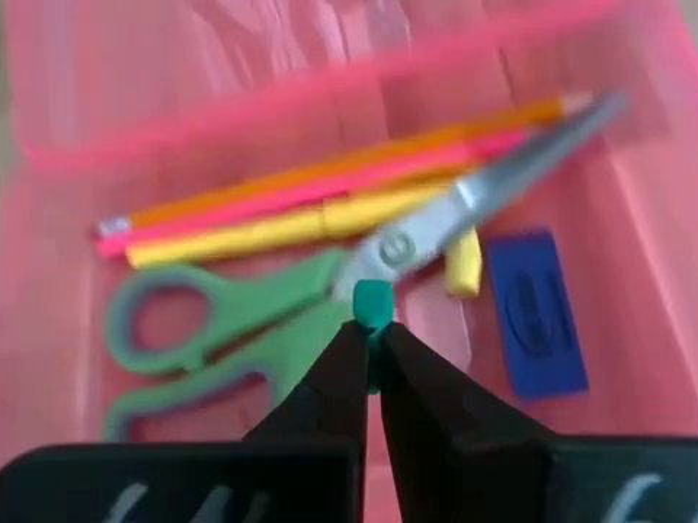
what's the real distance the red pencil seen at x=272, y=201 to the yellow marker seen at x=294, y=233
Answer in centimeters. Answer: Close to 1.5 centimeters.
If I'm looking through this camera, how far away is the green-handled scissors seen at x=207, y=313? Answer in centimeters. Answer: Estimated at 16.5 centimeters.
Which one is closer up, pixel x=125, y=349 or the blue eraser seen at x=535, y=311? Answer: The blue eraser seen at x=535, y=311 sits closer.
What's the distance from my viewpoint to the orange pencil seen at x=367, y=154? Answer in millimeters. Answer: Close to 163 millimeters.
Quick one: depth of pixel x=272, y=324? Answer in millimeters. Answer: 157 millimeters from the camera.
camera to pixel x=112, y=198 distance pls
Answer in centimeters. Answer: 19.1 centimeters or so.
